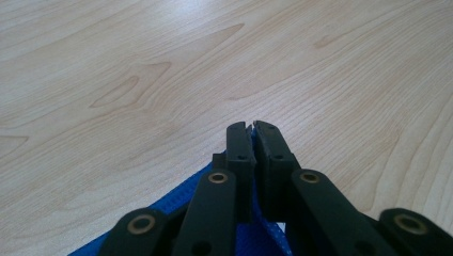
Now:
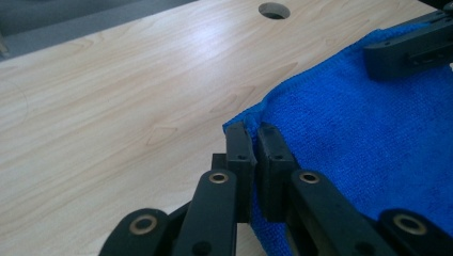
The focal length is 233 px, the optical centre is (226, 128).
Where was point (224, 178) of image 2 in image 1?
on the gripper
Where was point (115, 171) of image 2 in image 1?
out of view
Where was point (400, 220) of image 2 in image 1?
on the gripper
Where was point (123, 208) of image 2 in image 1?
out of view
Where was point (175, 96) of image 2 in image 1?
[38, 80]
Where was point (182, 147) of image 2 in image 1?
[30, 171]
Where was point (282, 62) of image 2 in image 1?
[221, 23]
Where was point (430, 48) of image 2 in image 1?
moved
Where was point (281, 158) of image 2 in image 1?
on the gripper
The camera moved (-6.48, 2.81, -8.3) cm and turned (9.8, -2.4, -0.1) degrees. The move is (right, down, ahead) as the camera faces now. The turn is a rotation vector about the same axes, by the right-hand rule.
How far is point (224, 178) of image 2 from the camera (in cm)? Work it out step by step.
Same point in image 1: it moves with the camera, so can't triangulate
Depth by eye: about 7.1 cm
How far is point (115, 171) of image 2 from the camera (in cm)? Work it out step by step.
Same point in image 1: out of view, so can't triangulate
Depth by eye: about 19.4 cm
